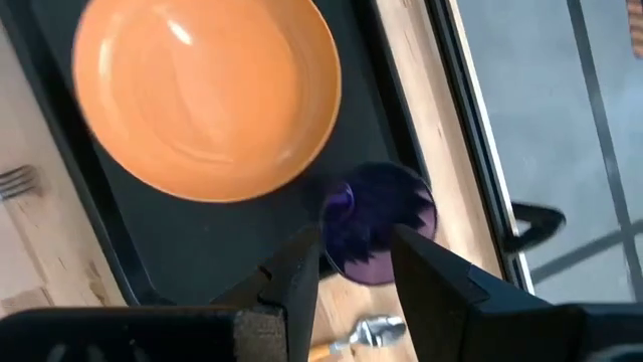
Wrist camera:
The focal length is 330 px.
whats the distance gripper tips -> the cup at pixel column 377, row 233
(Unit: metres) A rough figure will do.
That's about 0.14 meters.
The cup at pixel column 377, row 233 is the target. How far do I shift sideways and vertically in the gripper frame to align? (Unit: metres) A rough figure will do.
You'd move 0.03 meters right and 0.07 meters down.
